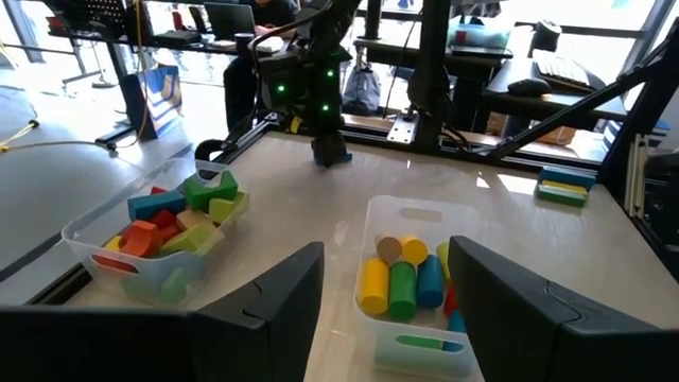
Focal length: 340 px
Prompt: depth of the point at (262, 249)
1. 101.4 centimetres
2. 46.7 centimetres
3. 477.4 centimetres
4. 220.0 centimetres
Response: 2

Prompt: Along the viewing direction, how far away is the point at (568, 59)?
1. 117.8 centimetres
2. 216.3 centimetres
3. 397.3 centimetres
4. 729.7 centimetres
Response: 1

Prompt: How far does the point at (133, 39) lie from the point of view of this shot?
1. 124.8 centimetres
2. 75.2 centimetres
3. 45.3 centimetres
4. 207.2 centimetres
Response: 4

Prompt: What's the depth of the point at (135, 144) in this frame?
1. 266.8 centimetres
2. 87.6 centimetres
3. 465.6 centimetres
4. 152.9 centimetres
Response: 1

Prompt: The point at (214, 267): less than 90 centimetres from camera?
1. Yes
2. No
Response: 1

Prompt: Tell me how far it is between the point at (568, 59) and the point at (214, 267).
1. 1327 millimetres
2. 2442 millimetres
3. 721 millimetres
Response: 1

